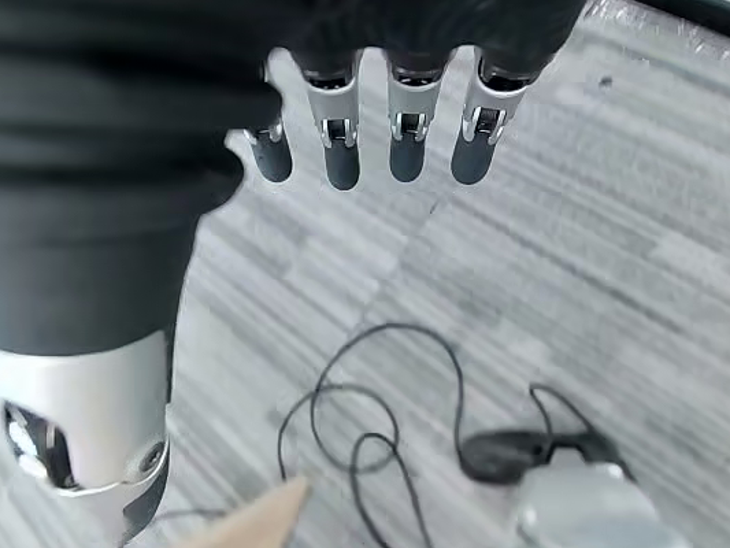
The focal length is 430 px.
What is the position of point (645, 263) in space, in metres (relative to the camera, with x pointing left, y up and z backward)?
(-0.358, 0.013, -0.594)

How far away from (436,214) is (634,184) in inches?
10.09

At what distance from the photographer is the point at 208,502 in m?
0.70

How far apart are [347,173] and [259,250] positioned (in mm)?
609

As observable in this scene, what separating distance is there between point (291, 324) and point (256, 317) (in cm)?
6.6

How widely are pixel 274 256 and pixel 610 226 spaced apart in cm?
50.0

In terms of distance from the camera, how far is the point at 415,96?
137 millimetres

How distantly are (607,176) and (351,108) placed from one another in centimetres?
59.7

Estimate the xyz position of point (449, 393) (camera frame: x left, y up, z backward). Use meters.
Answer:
(-0.119, -0.171, -0.628)

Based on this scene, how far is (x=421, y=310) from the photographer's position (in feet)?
2.16

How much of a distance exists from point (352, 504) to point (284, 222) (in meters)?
0.46

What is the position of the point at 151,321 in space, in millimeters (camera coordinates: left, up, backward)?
(44, -10, -85)

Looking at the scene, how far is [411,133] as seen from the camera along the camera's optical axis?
16.4 cm

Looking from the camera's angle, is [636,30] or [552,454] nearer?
[552,454]

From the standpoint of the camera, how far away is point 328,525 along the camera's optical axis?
25.33 inches

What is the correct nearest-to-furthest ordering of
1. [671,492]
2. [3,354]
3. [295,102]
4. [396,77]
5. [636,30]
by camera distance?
[3,354], [396,77], [671,492], [636,30], [295,102]

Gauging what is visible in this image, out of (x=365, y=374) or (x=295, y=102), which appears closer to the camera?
(x=365, y=374)

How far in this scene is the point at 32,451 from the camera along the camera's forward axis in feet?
0.32

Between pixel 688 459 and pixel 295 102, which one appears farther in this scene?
pixel 295 102

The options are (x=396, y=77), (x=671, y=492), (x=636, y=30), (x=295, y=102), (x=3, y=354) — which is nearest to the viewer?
(x=3, y=354)

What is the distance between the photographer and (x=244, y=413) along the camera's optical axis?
2.325ft

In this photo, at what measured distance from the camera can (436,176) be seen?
0.69 meters

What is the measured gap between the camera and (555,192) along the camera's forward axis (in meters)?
0.64
